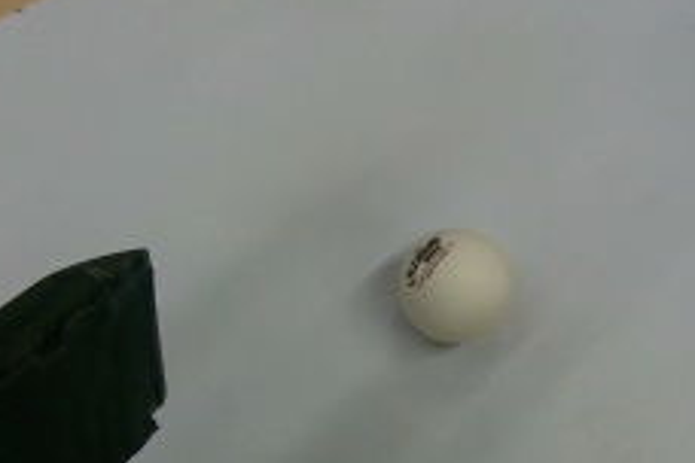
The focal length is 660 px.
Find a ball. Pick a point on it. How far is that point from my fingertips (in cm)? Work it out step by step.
Where the fingertips would meet: at (480, 297), depth ~ 11.4 cm
Ball: at (455, 287), depth ~ 21.6 cm
Forward = object depth - fingertip depth = 21.6 - 11.4 = 10.2 cm
Right of the fingertips ~ 0.1 cm
Down from the fingertips ~ 0.4 cm
Total distance = sqrt(forward**2 + right**2 + down**2) = sqrt(10.2**2 + 0.1**2 + 0.4**2) = 10.2 cm
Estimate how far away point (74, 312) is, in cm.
7.1
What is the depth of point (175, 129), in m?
0.271
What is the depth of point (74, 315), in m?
0.070
